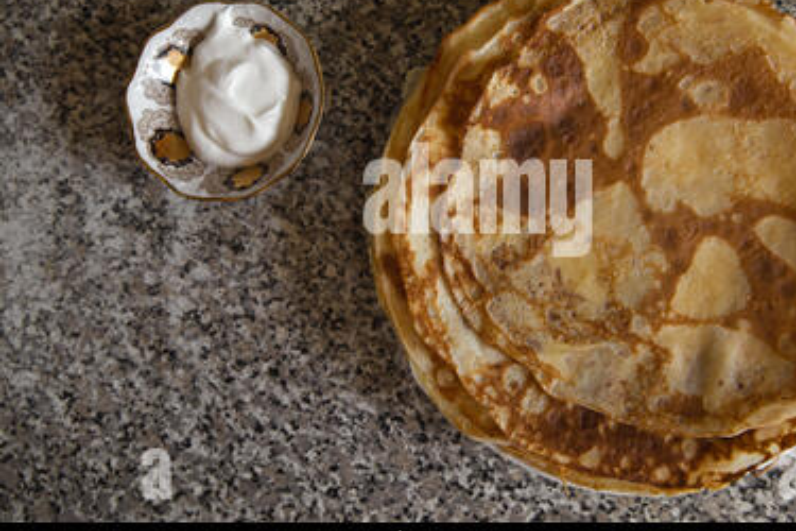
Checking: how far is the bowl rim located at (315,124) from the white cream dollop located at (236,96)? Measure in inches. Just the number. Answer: 1.4
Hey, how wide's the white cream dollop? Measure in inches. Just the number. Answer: 2.1
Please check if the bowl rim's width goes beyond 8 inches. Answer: no
